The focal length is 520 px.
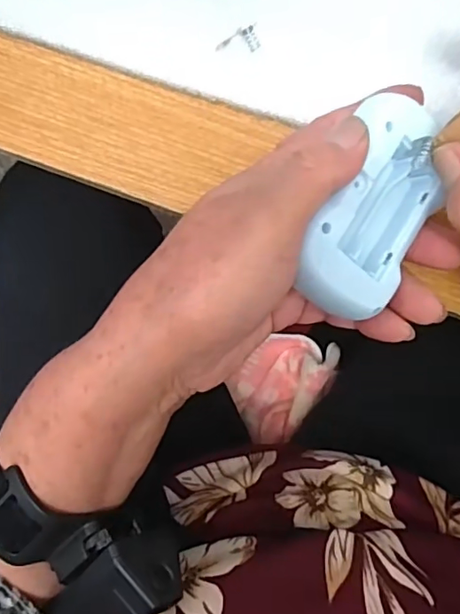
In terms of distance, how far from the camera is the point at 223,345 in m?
0.191

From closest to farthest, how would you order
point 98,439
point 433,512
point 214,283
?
point 214,283
point 98,439
point 433,512

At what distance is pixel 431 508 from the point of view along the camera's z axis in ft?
1.110

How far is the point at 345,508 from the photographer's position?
31.8 centimetres

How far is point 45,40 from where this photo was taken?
0.243m

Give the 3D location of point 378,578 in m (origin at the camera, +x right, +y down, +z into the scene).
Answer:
(0.065, 0.124, 0.247)

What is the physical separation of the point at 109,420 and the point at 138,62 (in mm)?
166

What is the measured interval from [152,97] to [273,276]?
12.6 centimetres

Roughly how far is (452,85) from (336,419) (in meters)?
0.438

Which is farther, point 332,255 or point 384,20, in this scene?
point 384,20

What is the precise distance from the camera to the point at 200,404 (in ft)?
1.491

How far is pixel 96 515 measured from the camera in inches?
8.95

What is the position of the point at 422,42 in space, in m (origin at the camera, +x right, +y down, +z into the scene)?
(0.088, -0.124, 0.265)

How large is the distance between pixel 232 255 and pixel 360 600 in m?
0.170

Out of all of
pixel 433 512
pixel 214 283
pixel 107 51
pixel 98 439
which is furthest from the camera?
pixel 433 512

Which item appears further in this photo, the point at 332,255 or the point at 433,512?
the point at 433,512

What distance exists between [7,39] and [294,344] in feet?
1.179

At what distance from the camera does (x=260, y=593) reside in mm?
240

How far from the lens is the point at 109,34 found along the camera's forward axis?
24.5cm

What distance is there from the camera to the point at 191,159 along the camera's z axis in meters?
0.258

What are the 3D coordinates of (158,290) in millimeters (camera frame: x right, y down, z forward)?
(-27, -6, 187)

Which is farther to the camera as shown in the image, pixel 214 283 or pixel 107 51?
pixel 107 51

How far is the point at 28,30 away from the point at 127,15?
1.85 inches
